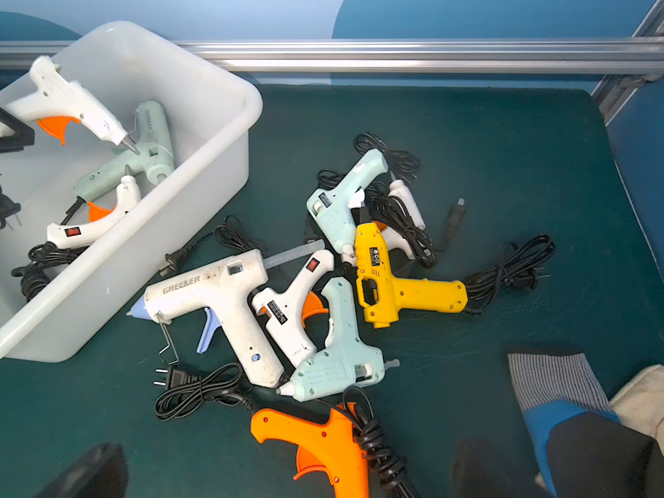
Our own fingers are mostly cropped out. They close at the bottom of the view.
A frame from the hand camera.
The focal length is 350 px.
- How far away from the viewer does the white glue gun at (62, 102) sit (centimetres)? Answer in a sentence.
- Relative to the camera, the white glue gun at (62, 102) sits at a depth of 34.8 cm.
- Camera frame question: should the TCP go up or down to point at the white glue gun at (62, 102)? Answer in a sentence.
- To point straight at the white glue gun at (62, 102), the robot's hand shifts in its camera picture up.
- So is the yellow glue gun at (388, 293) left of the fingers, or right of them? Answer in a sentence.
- The side of the gripper that the yellow glue gun at (388, 293) is on is the right.
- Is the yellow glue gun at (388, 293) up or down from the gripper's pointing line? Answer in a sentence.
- For pointing at the yellow glue gun at (388, 293), the required vertical shift in gripper coordinates is down.
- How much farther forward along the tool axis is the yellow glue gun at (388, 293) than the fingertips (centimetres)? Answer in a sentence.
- Moving straight along its axis, the tool tip reaches the level of the yellow glue gun at (388, 293) after 27.2 cm.
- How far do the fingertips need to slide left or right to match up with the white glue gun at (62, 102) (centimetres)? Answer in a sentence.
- I need to move sideways to line up with the white glue gun at (62, 102), and the move is 22.3 cm to the left.
